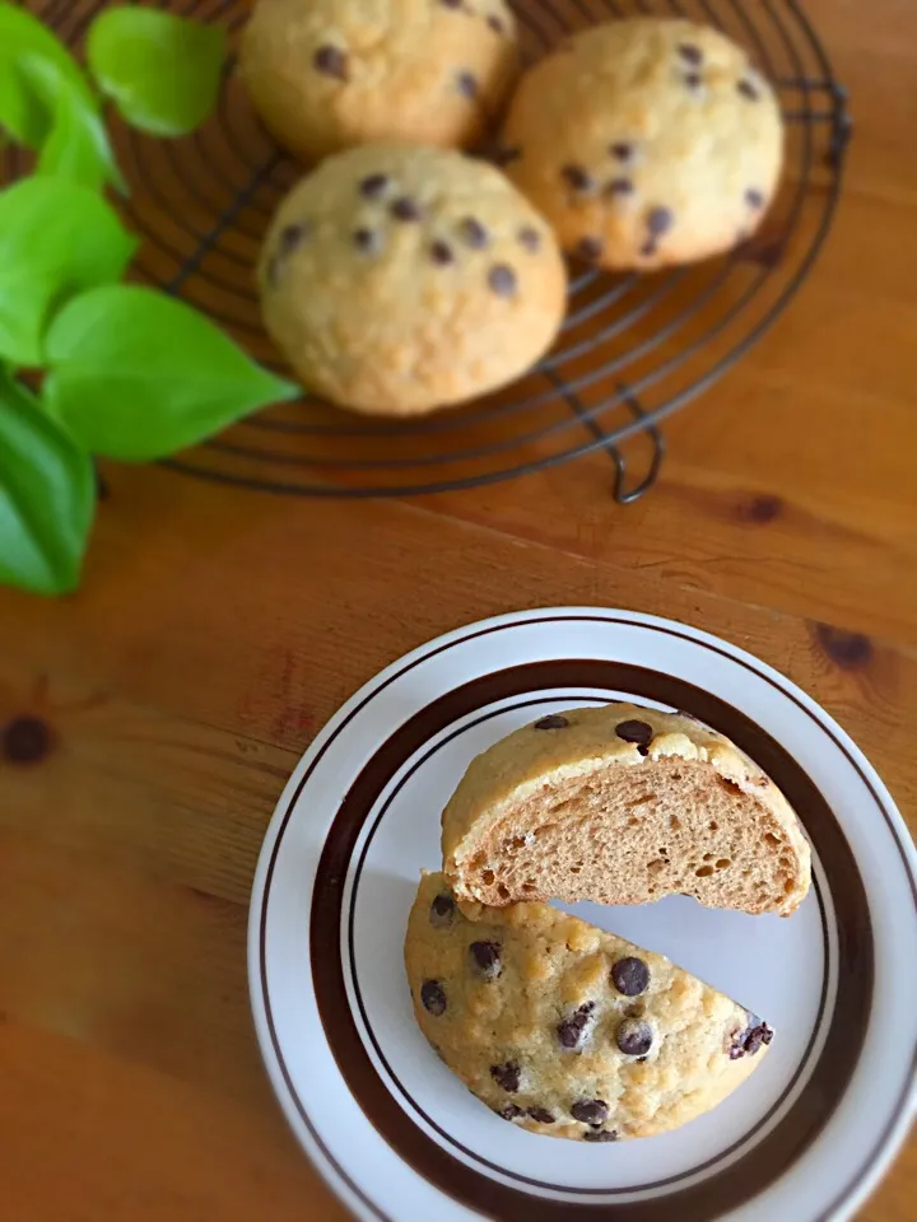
(1) How long is it, the chocolate chip bread roll at x=571, y=1020?
A. 9.1cm
B. 14.0cm
Solution: A.
(2) What distance separates the bread cut half at x=623, y=816 from the camera?
A. 39.1cm
B. 64.9cm
C. 178.6cm
D. 107.7cm
Solution: A.
(3) Tell me the actual length of the bread cut half at x=623, y=816.
A. 9.3cm
B. 17.5cm
C. 4.9cm
D. 32.9cm
Solution: A.
(4) Between the green leaf at x=147, y=374 and the chocolate chip bread roll at x=571, y=1020, how far is it?
A. 31.3cm
B. 50.2cm
C. 19.6cm
Solution: C.
